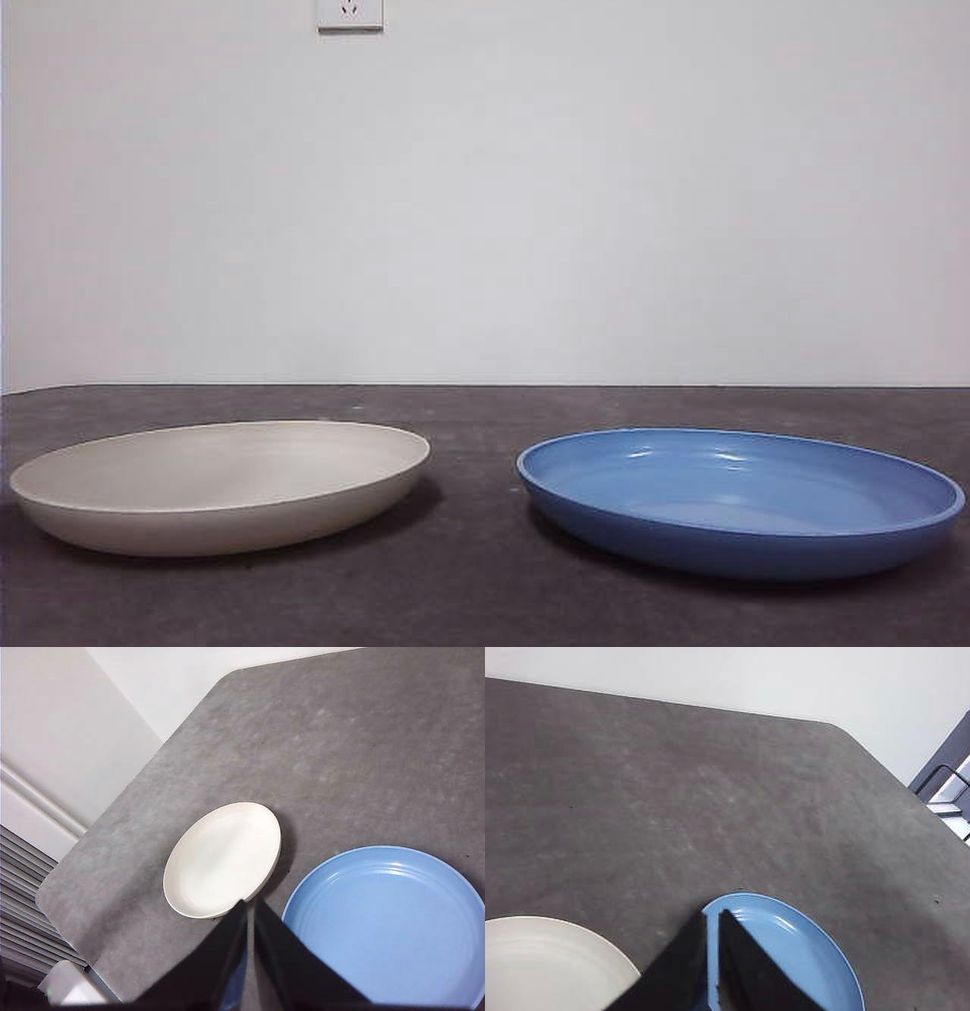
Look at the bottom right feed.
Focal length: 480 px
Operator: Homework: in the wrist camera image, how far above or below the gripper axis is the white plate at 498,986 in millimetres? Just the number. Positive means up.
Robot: -201
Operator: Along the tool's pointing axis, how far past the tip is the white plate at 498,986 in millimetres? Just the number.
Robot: 214
